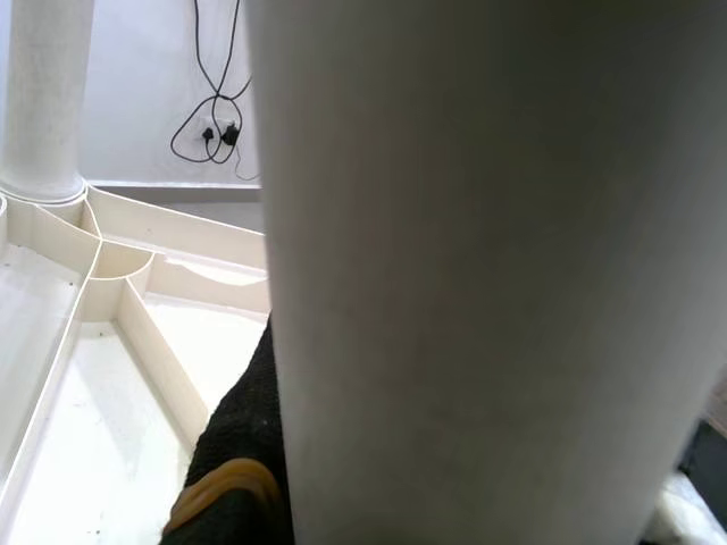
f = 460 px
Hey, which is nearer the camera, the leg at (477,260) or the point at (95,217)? The leg at (477,260)
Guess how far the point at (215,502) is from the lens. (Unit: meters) 0.061m
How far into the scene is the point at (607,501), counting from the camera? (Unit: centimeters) 6.1cm
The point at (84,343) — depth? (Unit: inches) 10.0in
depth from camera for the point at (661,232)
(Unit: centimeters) 4.5cm
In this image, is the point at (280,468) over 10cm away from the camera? No
